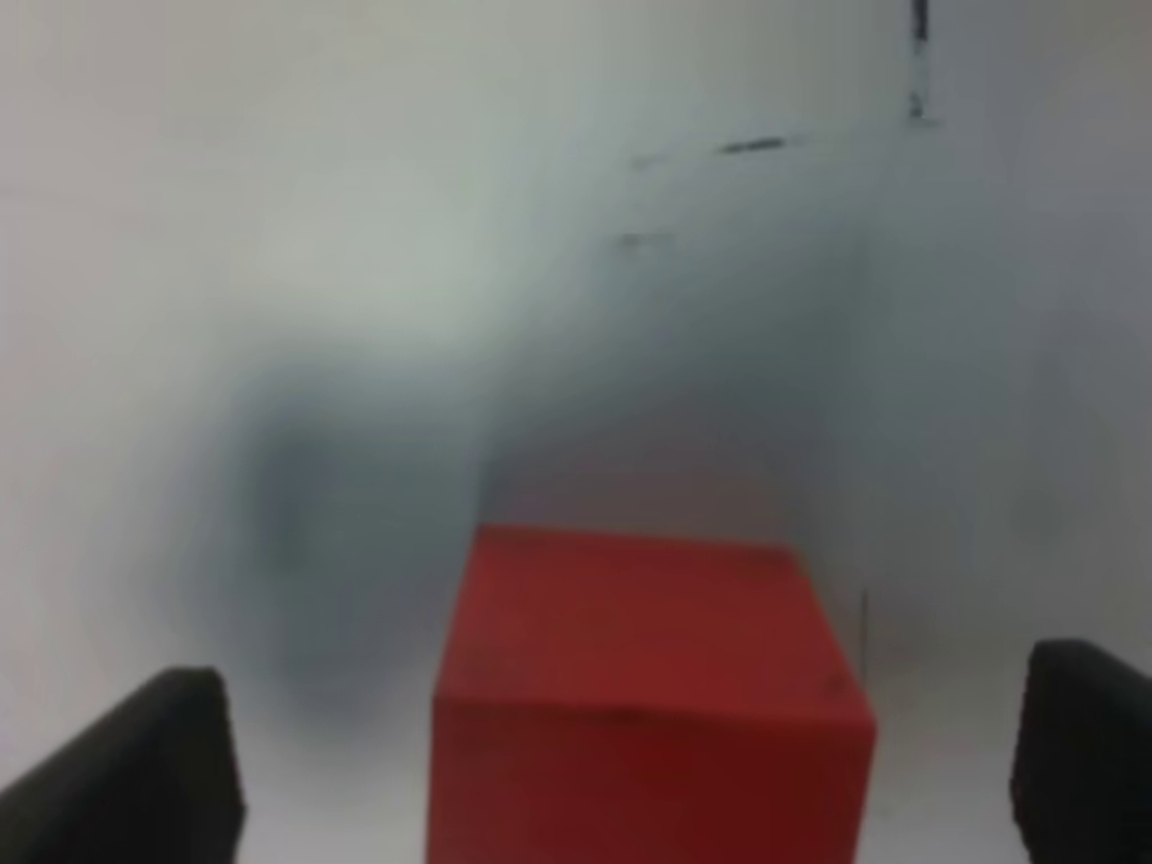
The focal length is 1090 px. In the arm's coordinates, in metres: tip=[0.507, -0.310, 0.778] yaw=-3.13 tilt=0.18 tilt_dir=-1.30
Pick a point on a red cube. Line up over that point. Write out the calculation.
Red cube: pixel (648, 692)
Spot straight below the gripper: (602, 706)
Offset right in the image ≈ 0.004 m
Offset up in the image ≈ 0.010 m
Image right, in the arm's axes = (cos(yaw), sin(yaw)) = (cos(-3.13), sin(-3.13)) = (-1.000, -0.012)
Image up, in the arm's axes = (-sin(yaw), cos(yaw)) = (0.012, -1.000)
Move = offset right · image right + offset up · image up = 0.004 · (-1.000, -0.012) + 0.010 · (0.012, -1.000) = (-0.004, -0.010) m
New position = tip + move = (0.507, -0.310) + (-0.004, -0.010) = (0.503, -0.320) m
Distance to move = √((-0.004)² + (-0.010)²) = 0.011 m
Lined up to begin with (within 0.02 m)? 0.011 < 0.02, so yes
